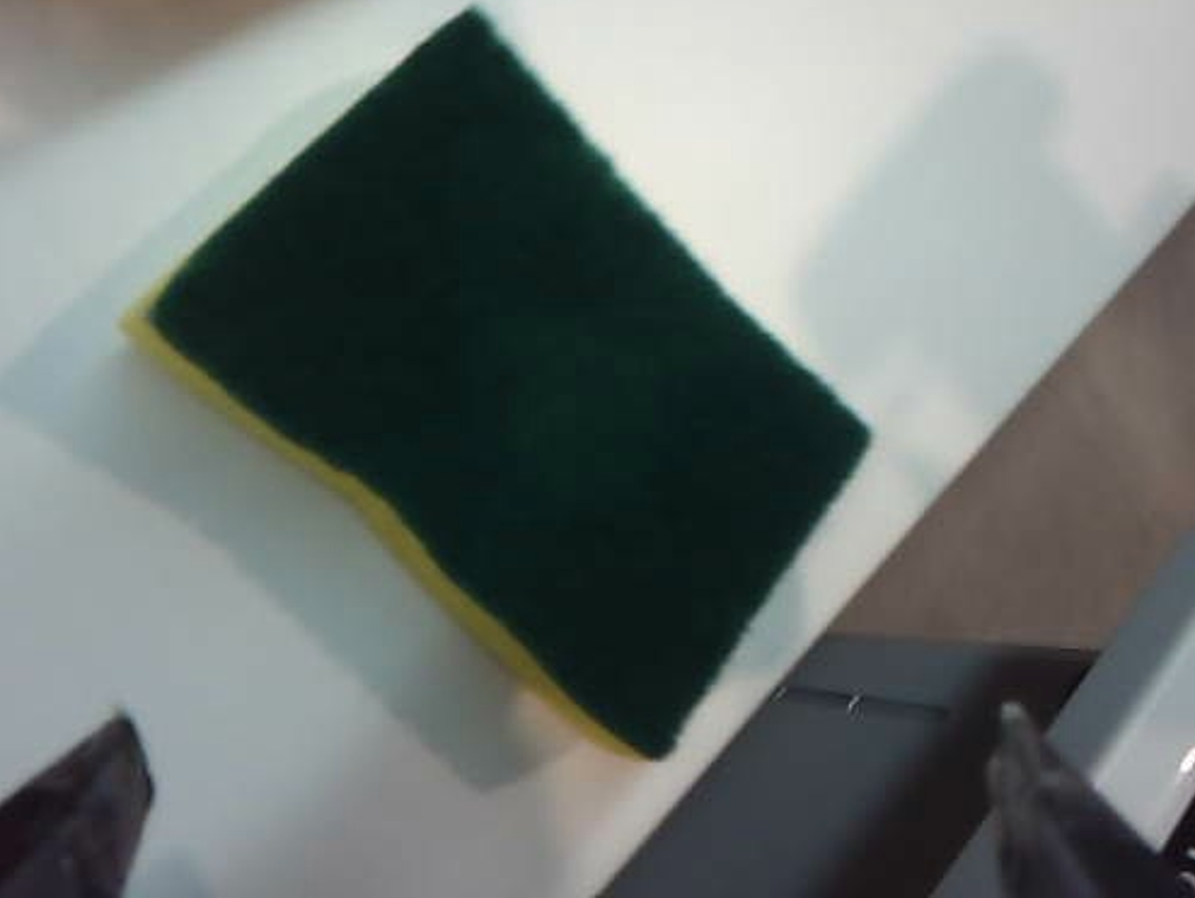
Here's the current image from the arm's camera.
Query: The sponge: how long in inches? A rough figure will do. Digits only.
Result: 4
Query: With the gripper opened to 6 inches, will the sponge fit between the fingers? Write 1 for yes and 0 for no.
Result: 1
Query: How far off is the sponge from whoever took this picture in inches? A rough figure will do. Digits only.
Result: 6
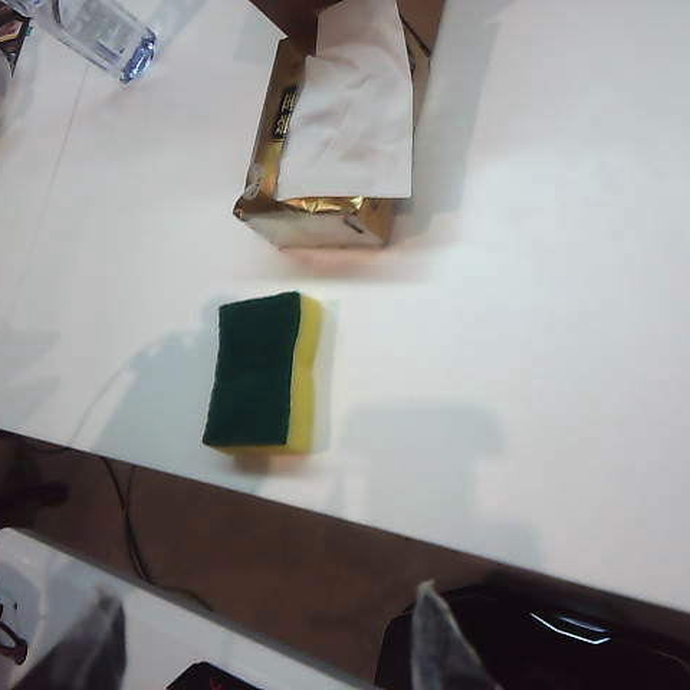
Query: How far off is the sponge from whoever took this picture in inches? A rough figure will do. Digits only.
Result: 16
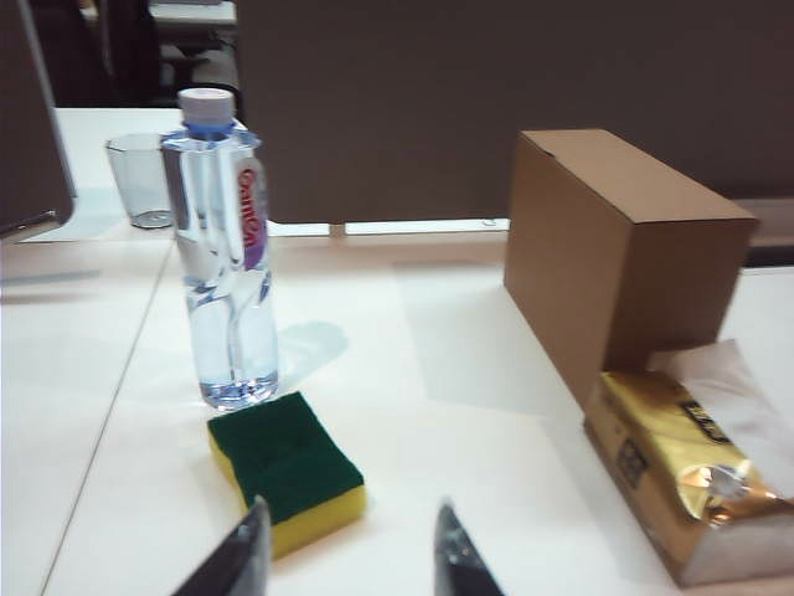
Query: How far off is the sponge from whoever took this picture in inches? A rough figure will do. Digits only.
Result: 15
